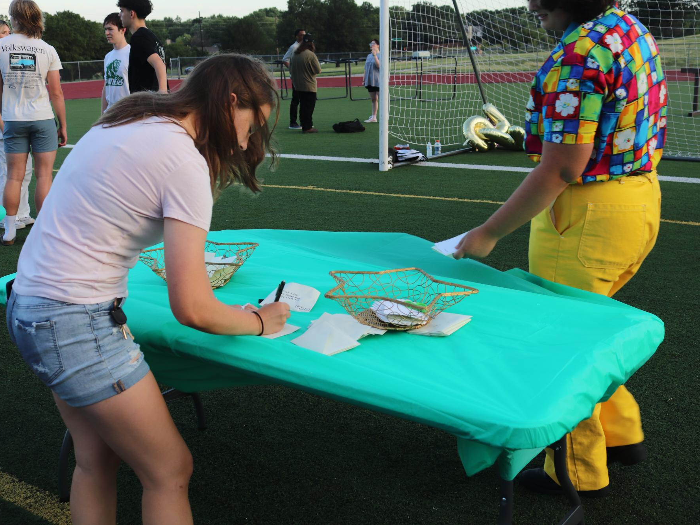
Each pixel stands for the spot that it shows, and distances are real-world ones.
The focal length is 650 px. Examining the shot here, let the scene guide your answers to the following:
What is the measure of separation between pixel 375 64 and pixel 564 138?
1132cm

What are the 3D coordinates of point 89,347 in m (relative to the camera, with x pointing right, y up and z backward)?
(-0.55, -0.18, -1.38)

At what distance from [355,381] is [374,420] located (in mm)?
1356

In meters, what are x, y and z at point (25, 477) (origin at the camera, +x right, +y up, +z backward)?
(-1.14, -0.76, -2.29)

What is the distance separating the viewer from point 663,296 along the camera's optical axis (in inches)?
147

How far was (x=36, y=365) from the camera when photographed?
4.64 ft

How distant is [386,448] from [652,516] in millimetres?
907

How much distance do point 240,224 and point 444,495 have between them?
3.90 meters

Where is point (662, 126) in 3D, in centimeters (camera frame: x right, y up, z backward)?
(92, 40, -193)

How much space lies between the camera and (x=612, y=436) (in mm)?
2167

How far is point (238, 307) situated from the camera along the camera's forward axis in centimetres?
160

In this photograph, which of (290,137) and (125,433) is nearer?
(125,433)

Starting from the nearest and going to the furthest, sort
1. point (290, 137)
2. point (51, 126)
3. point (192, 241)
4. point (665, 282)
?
point (192, 241) → point (665, 282) → point (51, 126) → point (290, 137)

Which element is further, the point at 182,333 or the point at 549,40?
the point at 549,40

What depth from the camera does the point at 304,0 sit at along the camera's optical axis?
208 feet

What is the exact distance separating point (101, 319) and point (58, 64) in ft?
15.0

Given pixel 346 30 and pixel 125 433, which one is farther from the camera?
pixel 346 30

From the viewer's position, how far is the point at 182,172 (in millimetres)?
1320

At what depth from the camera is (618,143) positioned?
1.79 metres

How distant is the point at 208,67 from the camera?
1.47 metres

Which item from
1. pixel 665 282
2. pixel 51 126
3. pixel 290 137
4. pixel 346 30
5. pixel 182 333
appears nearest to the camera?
pixel 182 333

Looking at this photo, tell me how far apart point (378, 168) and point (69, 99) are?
72.3ft

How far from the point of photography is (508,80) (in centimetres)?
1282
